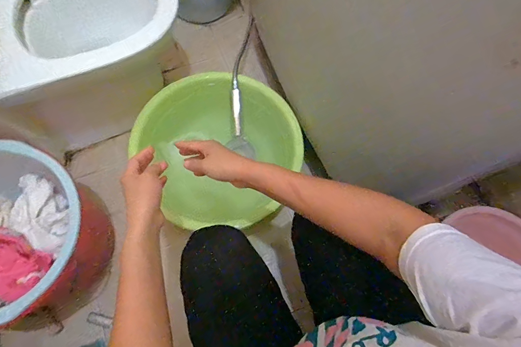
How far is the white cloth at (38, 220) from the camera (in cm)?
69.3
